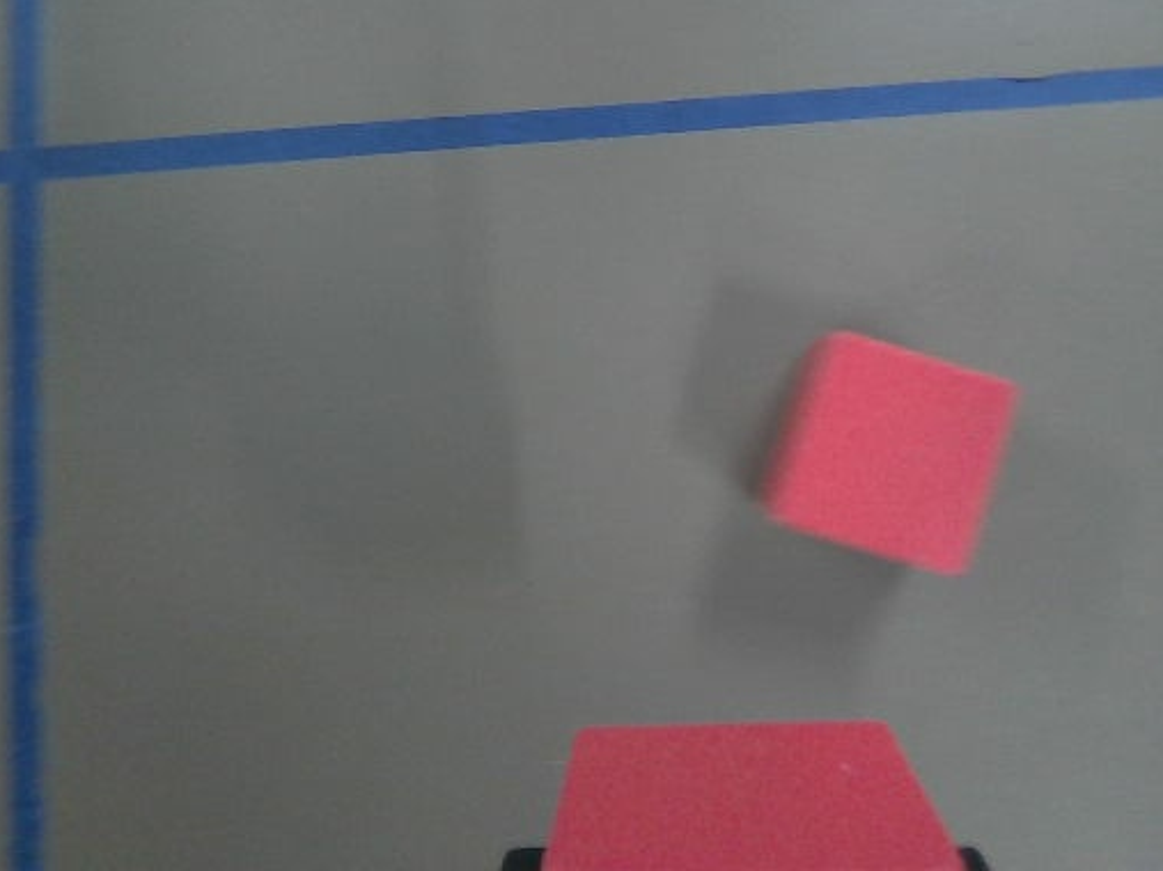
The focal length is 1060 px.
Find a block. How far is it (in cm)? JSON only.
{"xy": [884, 468], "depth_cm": 27.5}
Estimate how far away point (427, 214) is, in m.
0.319
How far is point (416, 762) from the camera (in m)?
0.308
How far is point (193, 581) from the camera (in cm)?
31.1
